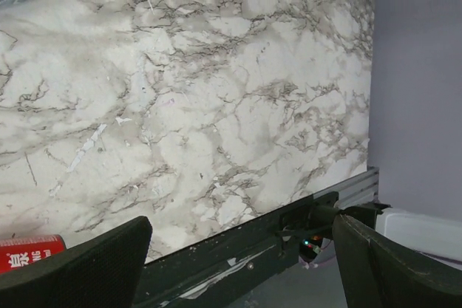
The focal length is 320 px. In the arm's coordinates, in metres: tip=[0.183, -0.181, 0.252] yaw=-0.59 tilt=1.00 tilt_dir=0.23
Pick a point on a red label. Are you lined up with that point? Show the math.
Red label: at (12, 252)
Going straight down, the gripper lands at: (65, 163)
Offset right in the picture: about -0.060 m
Offset up in the picture: about -0.058 m
Picture right, in the arm's axes = (cos(yaw), sin(yaw)) = (cos(-0.59), sin(-0.59)) = (0.831, -0.556)
Picture up, in the arm's axes = (-sin(yaw), cos(yaw)) = (0.556, 0.831)
Move = offset right * picture right + offset up * picture up = -0.060 * (0.831, -0.556) + (-0.058) * (0.556, 0.831) = (-0.082, -0.015) m
Goal = tip + move = (0.183, -0.181) + (-0.082, -0.015) = (0.101, -0.196) m
Length of the move = sqrt((-0.082)^2 + (-0.015)^2) = 0.083 m
Lined up (within 0.02 m)? 0.083 >= 0.02, so no
